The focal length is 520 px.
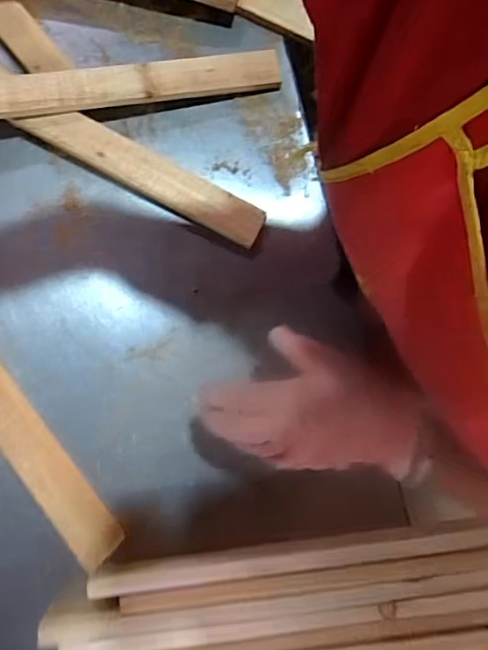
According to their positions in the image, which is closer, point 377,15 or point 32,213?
point 377,15

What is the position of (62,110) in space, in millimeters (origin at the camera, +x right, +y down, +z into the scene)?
(-222, -264, 582)

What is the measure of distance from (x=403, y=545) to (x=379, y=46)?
508 mm

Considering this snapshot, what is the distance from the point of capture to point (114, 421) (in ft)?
1.939

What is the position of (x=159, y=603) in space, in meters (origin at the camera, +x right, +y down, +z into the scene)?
(-0.087, 0.261, 0.548)

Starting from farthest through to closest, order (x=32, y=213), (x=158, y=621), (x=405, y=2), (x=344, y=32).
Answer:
1. (x=32, y=213)
2. (x=158, y=621)
3. (x=344, y=32)
4. (x=405, y=2)

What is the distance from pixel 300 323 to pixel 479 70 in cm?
42.2

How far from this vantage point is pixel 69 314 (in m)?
0.591

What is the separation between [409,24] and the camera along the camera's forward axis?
21.1 cm

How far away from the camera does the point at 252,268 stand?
63.0 centimetres

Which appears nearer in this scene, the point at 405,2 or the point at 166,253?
the point at 405,2

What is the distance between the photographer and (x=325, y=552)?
22.98 inches

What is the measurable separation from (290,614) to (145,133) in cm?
55.3

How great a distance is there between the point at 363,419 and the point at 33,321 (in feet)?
1.198

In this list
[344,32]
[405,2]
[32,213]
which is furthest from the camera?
[32,213]

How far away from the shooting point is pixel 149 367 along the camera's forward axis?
0.604 m

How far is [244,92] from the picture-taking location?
649mm

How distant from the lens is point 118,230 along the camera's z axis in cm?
61.7

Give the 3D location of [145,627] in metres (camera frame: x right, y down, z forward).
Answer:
(-0.100, 0.281, 0.543)

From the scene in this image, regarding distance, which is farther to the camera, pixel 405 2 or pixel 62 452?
pixel 62 452

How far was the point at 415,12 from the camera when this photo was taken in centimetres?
20.5

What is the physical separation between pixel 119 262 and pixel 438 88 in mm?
456

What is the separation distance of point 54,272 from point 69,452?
203 millimetres
